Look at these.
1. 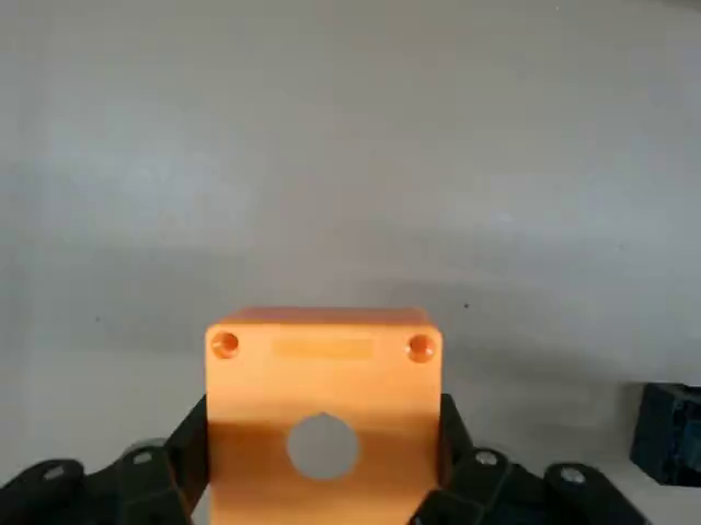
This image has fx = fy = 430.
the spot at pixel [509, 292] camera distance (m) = 0.358
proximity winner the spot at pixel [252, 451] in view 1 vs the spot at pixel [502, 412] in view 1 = spot at pixel [252, 451] in view 1
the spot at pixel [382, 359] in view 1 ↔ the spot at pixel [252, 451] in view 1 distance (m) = 0.048
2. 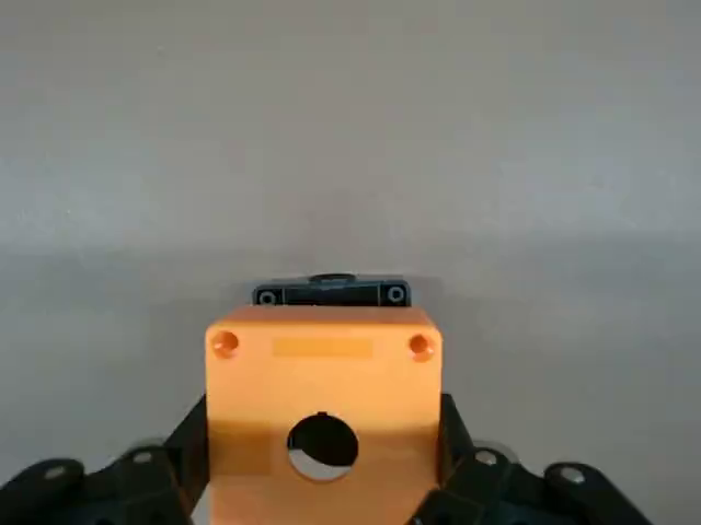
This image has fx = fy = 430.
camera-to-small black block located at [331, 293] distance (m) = 0.187
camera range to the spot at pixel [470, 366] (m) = 0.219
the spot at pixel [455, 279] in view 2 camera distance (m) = 0.216
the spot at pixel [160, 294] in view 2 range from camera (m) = 0.216
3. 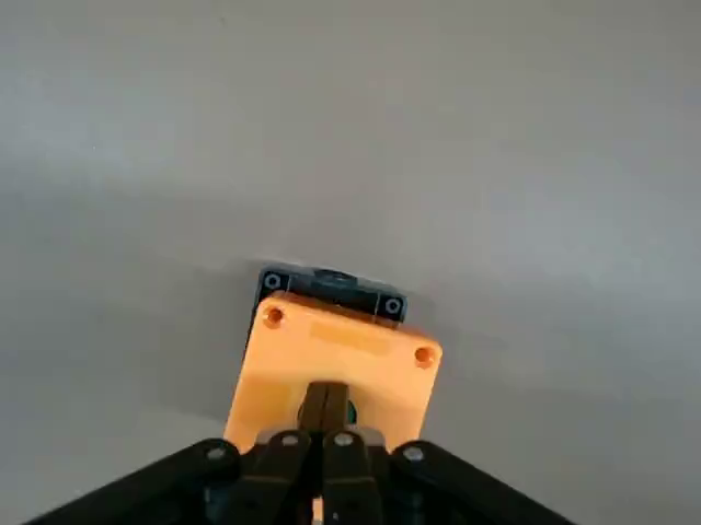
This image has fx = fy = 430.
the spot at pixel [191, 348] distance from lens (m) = 0.225
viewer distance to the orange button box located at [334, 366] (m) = 0.167
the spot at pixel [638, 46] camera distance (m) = 0.222
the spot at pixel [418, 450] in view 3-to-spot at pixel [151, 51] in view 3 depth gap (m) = 0.107
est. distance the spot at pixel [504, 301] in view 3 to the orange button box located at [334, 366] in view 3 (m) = 0.113
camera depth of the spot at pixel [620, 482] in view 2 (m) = 0.224
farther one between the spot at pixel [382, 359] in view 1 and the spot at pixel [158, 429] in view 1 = spot at pixel [158, 429] in view 1
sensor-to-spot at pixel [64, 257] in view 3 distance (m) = 0.218
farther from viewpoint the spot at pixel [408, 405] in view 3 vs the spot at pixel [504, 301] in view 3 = spot at pixel [504, 301] in view 3
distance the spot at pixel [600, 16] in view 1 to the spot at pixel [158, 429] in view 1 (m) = 0.493
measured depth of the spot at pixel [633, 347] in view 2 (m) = 0.219
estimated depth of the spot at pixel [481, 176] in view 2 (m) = 0.213
